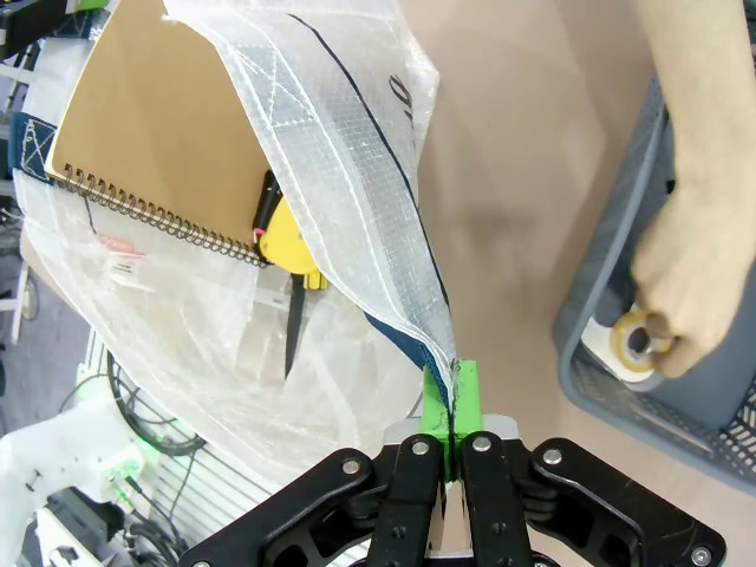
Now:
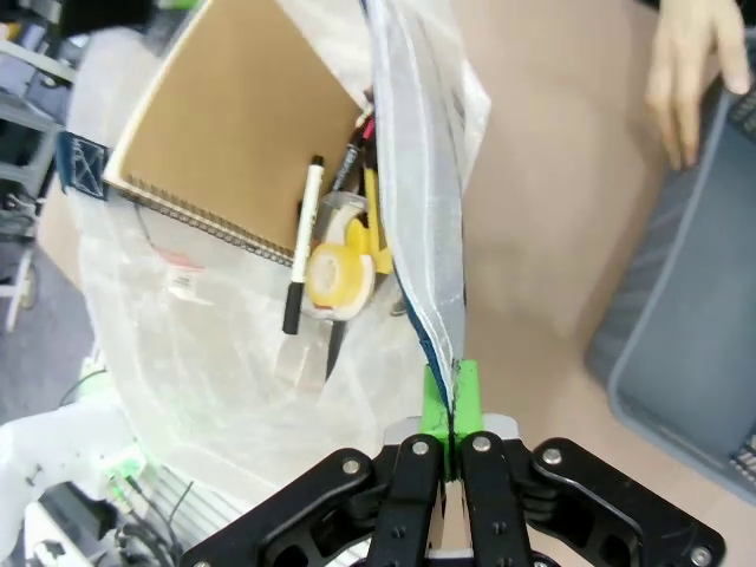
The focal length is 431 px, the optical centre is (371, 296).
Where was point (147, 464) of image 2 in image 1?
[145, 464]
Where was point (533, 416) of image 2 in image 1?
[508, 396]
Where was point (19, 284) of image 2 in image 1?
[19, 296]
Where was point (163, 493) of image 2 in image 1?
[163, 490]
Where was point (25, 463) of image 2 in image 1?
[24, 470]
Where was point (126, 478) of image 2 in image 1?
[126, 479]
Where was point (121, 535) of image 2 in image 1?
[128, 535]
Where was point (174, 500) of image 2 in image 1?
[173, 496]
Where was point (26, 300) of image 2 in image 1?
[28, 312]
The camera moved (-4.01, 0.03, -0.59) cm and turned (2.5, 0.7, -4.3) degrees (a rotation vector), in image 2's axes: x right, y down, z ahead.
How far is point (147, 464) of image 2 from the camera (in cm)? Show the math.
Match in image 1: (145, 464)
Lens distortion: too large to triangulate
Depth ≈ 63.1 cm
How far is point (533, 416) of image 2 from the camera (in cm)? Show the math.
Match in image 1: (508, 396)
Lens distortion: too large to triangulate
Depth ≈ 33.8 cm
